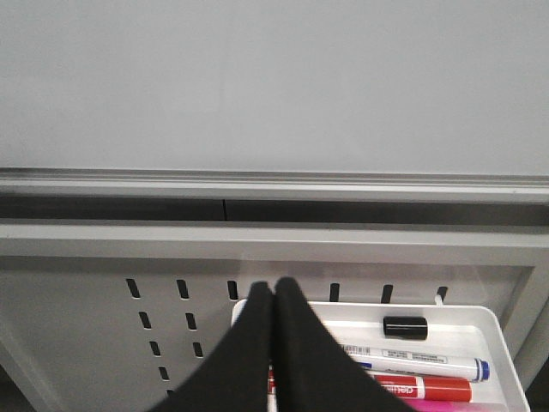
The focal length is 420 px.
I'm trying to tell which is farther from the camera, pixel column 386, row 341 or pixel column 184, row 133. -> pixel column 386, row 341
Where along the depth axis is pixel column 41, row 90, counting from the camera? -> 9.0 inches
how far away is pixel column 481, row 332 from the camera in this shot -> 12.7 inches
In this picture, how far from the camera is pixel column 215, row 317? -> 13.9 inches
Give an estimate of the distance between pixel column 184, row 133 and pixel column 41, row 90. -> 3.0 inches
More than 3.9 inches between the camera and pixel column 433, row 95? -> yes
